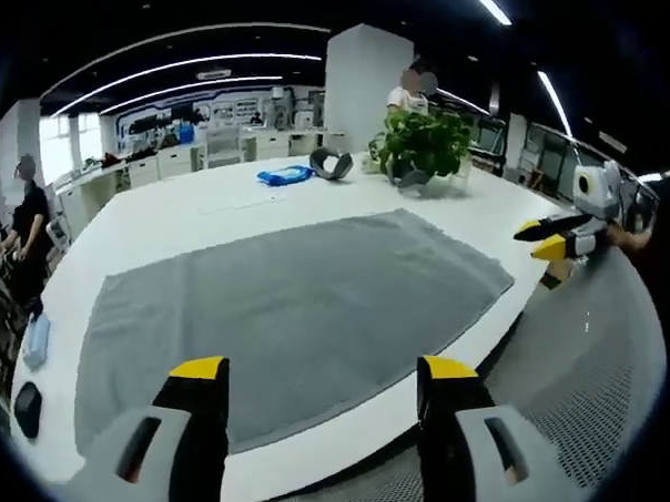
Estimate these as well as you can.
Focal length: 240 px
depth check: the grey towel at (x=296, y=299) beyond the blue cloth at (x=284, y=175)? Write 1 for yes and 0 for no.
0
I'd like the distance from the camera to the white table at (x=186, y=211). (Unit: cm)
~54.8 cm
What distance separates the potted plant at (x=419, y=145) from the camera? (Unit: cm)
~69.5 cm
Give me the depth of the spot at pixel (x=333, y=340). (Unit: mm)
~251 mm
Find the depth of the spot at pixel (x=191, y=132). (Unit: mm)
~2567 mm
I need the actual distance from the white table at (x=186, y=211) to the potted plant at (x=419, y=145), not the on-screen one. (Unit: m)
~0.747 m
